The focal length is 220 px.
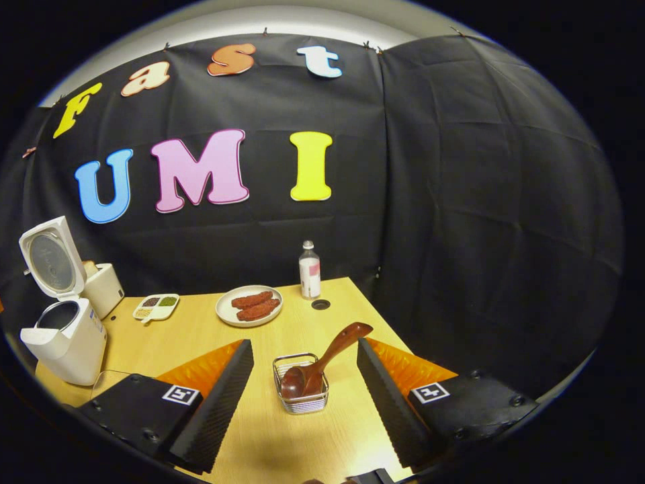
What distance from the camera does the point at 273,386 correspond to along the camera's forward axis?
31.8cm

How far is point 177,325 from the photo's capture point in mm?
478

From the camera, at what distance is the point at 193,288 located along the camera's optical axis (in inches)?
29.04

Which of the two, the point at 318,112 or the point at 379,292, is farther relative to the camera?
the point at 379,292

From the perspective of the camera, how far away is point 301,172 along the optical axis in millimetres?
795

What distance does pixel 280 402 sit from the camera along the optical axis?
0.279 metres

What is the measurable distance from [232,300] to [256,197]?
42.6 centimetres

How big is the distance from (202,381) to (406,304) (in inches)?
38.78

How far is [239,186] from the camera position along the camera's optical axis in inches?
28.28

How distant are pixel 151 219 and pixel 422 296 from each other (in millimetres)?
1147

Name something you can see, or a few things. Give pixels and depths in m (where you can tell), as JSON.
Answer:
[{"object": "small bottle", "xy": [309, 271], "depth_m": 0.626}, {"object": "rice cooker", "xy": [65, 329]}, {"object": "wooden spoon", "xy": [320, 363], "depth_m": 0.264}, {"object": "chopstick holder", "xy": [300, 393], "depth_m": 0.238}, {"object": "yellow wooden table", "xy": [196, 333], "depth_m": 0.460}]

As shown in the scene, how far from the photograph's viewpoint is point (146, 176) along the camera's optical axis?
22.00 inches

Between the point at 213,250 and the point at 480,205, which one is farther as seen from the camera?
the point at 213,250

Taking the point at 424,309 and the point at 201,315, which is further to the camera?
the point at 424,309

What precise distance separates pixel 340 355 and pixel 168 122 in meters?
1.020

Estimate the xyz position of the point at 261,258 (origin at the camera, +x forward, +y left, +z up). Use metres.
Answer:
(0.816, 0.240, -0.073)

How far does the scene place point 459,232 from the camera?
0.683m

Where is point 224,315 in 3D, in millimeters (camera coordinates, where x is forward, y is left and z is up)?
(542, 278, -241)
